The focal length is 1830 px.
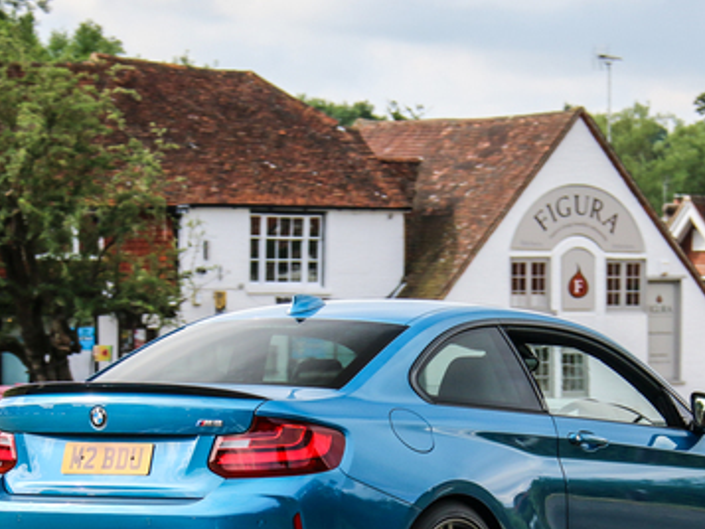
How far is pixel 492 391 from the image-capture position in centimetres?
787

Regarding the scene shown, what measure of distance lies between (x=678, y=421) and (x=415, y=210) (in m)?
44.3

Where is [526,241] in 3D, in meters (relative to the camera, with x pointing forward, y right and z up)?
(51.53, 4.90, 0.64)

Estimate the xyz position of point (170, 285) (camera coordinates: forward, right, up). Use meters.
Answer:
(32.77, -3.24, -0.37)

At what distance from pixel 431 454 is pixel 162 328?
103 feet

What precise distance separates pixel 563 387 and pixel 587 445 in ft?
0.93

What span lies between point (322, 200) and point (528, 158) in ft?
22.0

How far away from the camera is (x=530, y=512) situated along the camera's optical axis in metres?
7.65

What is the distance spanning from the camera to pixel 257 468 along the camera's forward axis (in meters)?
6.84

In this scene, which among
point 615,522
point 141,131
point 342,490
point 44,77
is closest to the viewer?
point 342,490

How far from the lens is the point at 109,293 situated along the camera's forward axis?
103 feet

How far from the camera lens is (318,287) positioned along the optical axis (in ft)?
162

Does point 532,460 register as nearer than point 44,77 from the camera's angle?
Yes

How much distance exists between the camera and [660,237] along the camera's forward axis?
54.5 m

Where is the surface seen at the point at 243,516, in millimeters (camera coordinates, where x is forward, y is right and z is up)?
(6753, -401, -930)

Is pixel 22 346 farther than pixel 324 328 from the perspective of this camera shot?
Yes

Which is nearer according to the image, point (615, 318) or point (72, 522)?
point (72, 522)

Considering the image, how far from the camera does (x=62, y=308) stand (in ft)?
101

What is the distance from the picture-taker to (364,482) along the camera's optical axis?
22.8 feet

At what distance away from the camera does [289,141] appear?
166 feet

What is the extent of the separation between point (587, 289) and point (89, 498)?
46616mm

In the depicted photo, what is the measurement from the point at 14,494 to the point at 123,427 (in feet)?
1.94

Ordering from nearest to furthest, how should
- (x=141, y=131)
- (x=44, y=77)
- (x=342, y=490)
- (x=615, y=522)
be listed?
(x=342, y=490) < (x=615, y=522) < (x=44, y=77) < (x=141, y=131)
